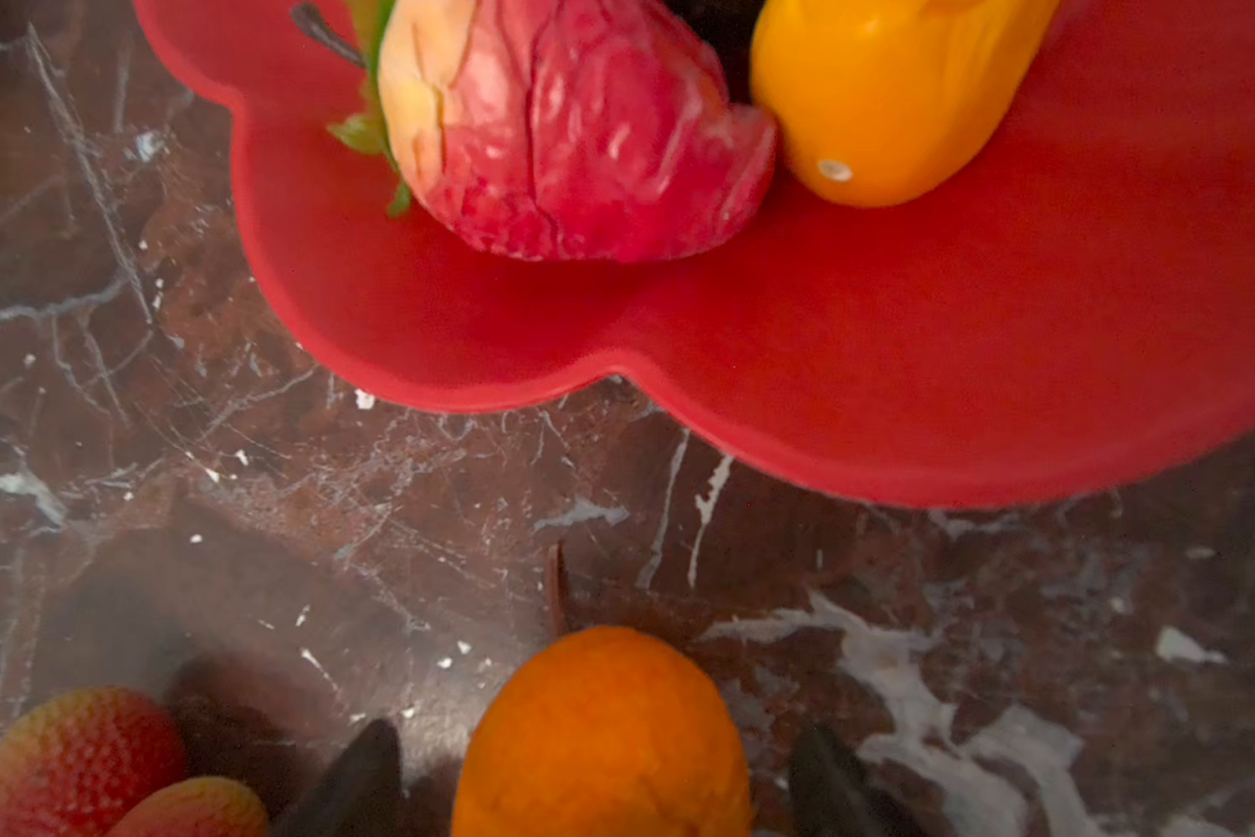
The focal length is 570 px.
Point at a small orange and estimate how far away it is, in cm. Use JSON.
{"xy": [601, 802], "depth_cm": 7.7}
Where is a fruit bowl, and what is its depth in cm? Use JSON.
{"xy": [1020, 338], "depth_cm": 7.3}
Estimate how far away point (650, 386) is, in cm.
7.5
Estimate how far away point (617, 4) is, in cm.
8.4
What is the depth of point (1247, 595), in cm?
9.3
